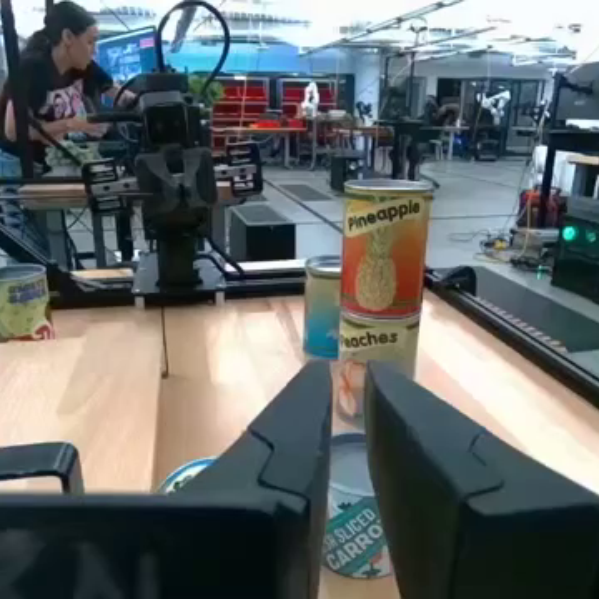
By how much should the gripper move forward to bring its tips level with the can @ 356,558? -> approximately 128 mm
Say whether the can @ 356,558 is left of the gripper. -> no
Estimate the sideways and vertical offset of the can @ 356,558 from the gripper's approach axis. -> 20 mm right, 179 mm down
